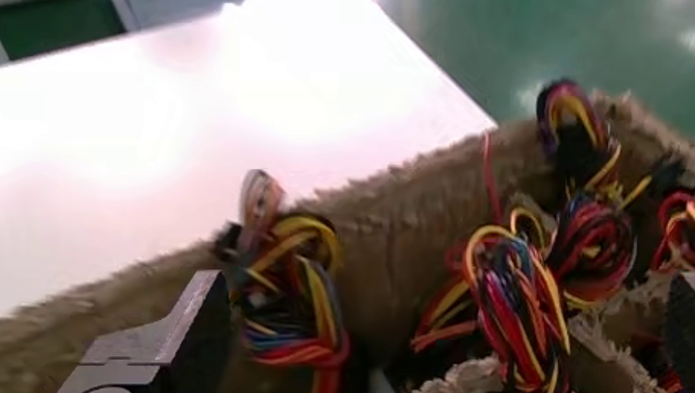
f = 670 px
(1) Based on this photo, what's the distance between the point at (590, 319) and the point at (34, 363), in m? Leave out the unit.
Solution: 0.227
(2) How far is the point at (304, 79) located from the point at (159, 206), in m? Leave out the unit.
Solution: 0.248
(3) In this image, is the point at (304, 79) over 2m away from the camera? Reply YES or NO.
Solution: NO
(4) How much farther from the viewer is the point at (575, 52) than the point at (657, 334), in m? Leave out the unit.
Solution: 1.567
(5) am i right that the point at (326, 174) is further from camera than the point at (34, 363)
Reply YES or NO.
Solution: YES
(6) Camera distance of the point at (590, 319), in m? Leave out the unit.
Solution: 0.270
(7) From the viewpoint of this shot, is the point at (159, 206) under 0.3m away? Reply YES or NO.
Solution: NO
(8) Give me the direct distance from the point at (657, 334) to the point at (326, 174). (in m) Leave out the unit.
Solution: 0.450
